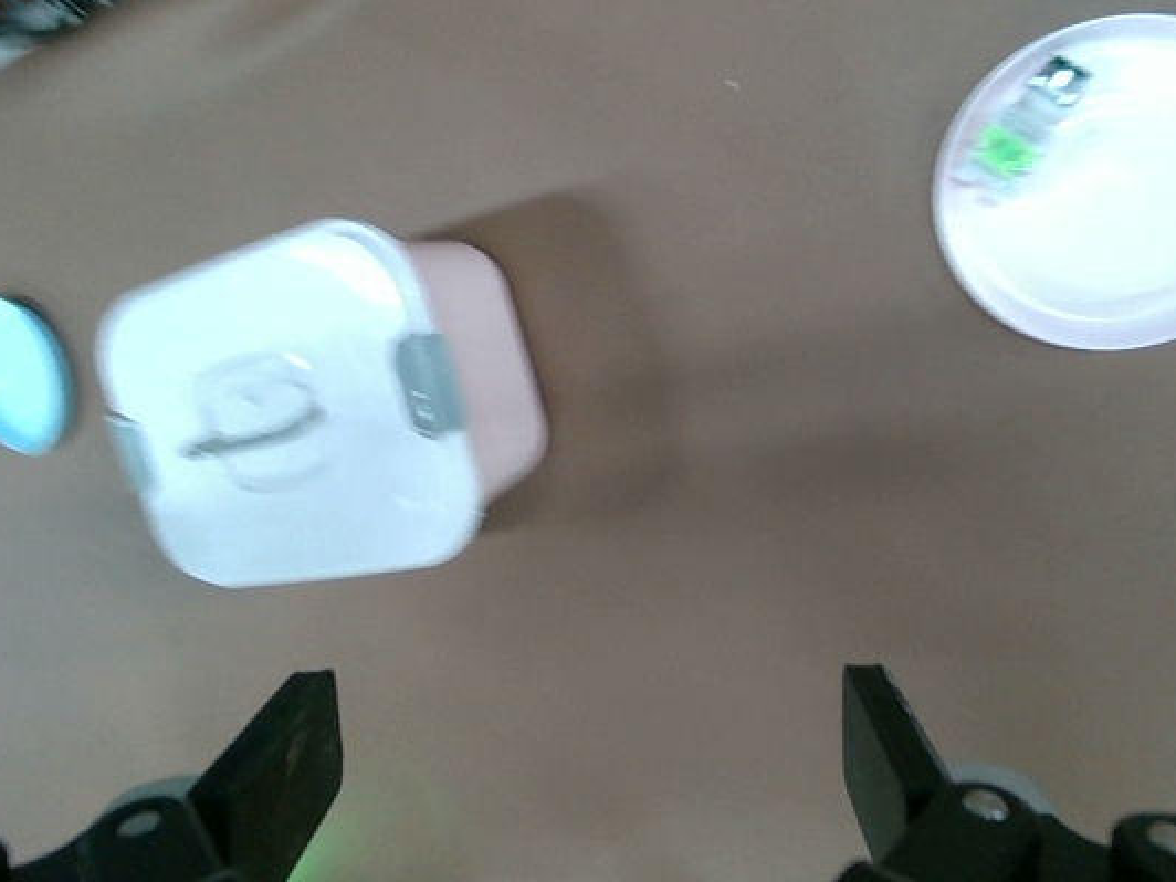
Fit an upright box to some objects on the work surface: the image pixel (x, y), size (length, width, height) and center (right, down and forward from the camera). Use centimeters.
- white plastic container: [321, 399]; [32.4, 23.5, 15.7]; [-19.1, -3.4, 68.6] cm

